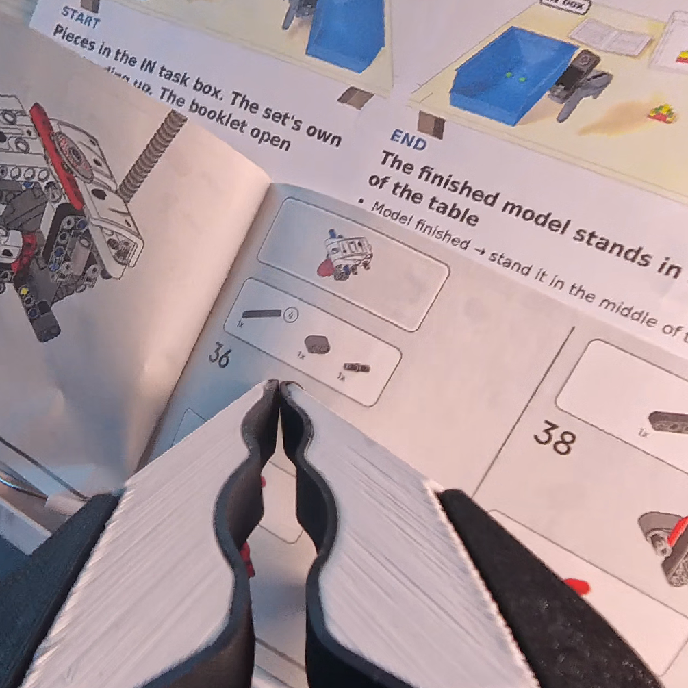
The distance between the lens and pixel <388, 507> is 0.091 meters.
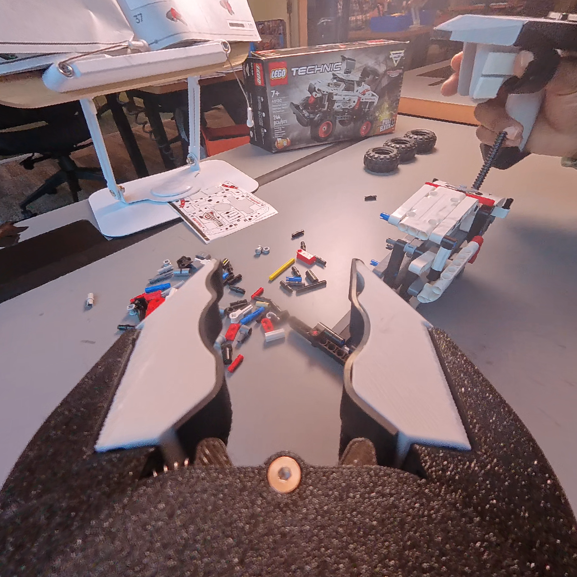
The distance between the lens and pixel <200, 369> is 0.078 meters.
